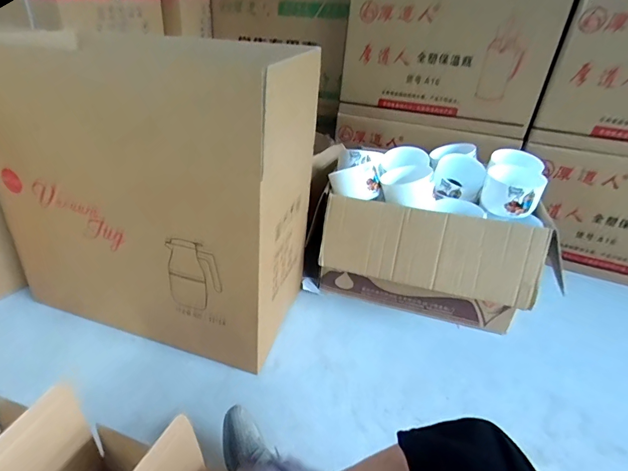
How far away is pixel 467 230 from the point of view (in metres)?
1.084

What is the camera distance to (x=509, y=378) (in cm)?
112.8

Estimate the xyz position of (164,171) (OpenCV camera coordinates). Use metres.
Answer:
(-0.367, -0.157, 0.916)

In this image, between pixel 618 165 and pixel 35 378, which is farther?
pixel 618 165

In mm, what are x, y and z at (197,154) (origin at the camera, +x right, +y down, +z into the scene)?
(-274, -189, 886)

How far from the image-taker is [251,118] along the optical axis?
82.1cm

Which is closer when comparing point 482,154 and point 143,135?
point 143,135

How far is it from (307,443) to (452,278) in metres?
0.578

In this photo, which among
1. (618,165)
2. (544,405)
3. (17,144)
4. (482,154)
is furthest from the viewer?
(482,154)

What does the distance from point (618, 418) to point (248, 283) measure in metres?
0.986

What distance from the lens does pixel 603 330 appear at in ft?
4.048

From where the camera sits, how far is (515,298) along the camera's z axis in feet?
3.603

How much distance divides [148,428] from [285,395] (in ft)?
1.155

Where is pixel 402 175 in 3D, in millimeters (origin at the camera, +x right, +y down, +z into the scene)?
(272, -190, 1259)

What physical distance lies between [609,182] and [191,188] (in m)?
1.407

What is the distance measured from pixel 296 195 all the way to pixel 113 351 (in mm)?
677

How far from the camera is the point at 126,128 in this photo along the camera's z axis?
0.877 meters

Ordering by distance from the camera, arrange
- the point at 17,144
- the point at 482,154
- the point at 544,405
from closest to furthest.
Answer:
the point at 17,144 < the point at 544,405 < the point at 482,154

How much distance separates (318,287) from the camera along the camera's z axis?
1340 mm

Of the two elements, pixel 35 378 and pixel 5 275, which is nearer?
pixel 35 378

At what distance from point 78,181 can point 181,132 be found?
12.21 inches

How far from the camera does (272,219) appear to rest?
2.720 feet

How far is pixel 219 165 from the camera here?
88.8 cm
